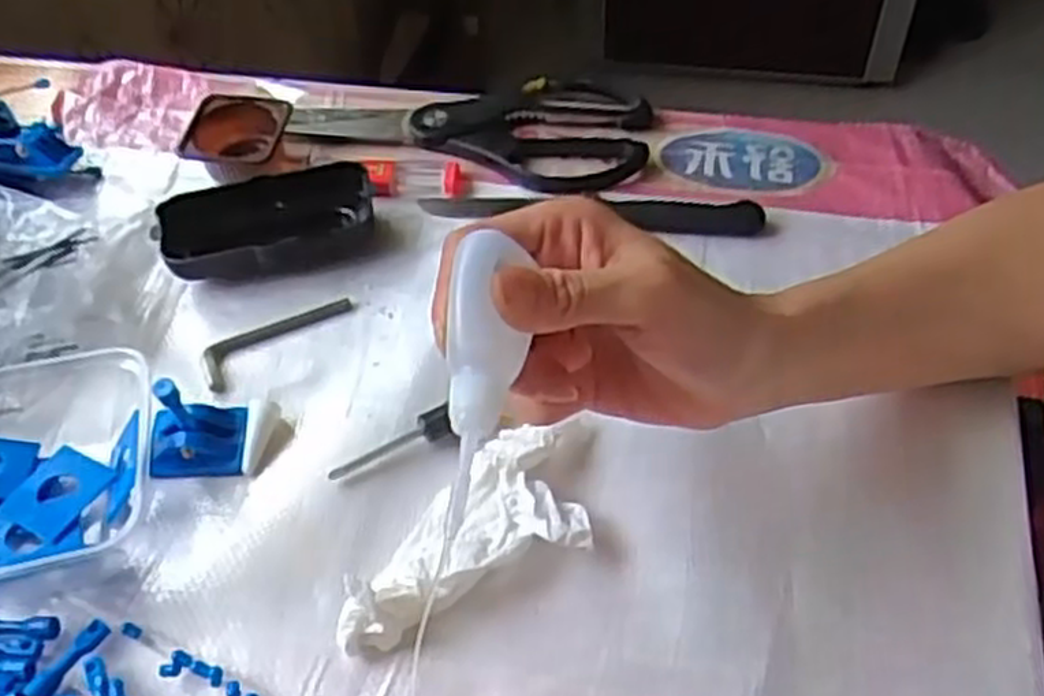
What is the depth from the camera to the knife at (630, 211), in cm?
53.2
